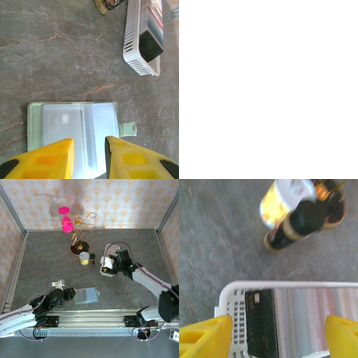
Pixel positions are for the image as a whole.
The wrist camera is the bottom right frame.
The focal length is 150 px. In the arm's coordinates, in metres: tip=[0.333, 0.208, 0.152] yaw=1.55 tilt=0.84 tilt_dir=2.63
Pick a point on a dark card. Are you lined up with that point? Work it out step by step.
Dark card: at (260, 324)
Spot straight below the gripper: (235, 313)
Gap right in the picture ≈ 0.022 m
Gap up in the picture ≈ -0.012 m
Picture right, in the arm's axes = (cos(yaw), sin(yaw)) = (cos(1.55), sin(1.55)) = (0.021, 1.000)
Picture up, in the arm's axes = (-sin(yaw), cos(yaw)) = (-1.000, 0.021)
Move = gap right × picture right + gap up × picture up = 0.022 × (0.021, 1.000) + (-0.012) × (-1.000, 0.021) = (0.012, 0.022) m
Goal = tip + move = (0.333, 0.208) + (0.012, 0.022) = (0.345, 0.230) m
Length of the move = √(0.012² + 0.022²) = 0.025 m
Lined up (within 0.02 m)? 0.025 ≥ 0.02, so no
